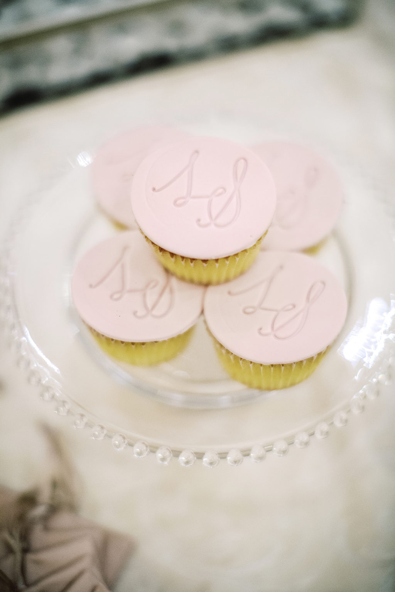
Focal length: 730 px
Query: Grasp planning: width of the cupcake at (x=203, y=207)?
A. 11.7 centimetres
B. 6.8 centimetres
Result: B
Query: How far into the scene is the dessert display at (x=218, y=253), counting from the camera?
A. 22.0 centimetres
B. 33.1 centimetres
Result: B
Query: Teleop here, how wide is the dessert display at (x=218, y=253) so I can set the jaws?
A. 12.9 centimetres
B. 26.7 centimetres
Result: A
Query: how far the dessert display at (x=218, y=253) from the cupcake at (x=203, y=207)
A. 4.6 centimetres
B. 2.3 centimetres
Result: B
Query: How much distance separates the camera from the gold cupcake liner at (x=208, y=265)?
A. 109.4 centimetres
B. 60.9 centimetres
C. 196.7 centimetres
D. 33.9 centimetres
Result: D
